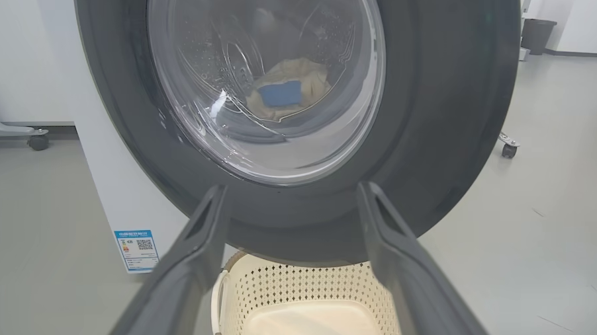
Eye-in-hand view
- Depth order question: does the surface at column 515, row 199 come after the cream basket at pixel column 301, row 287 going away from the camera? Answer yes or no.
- Yes.
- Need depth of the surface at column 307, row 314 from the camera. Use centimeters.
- Around 59.0 centimeters.
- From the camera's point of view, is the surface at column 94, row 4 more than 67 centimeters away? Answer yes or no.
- No.
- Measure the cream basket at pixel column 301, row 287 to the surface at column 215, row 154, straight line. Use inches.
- Around 11.7 inches.
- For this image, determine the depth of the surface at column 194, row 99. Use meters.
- Around 0.466 meters.
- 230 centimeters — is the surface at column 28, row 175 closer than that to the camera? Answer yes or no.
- Yes.
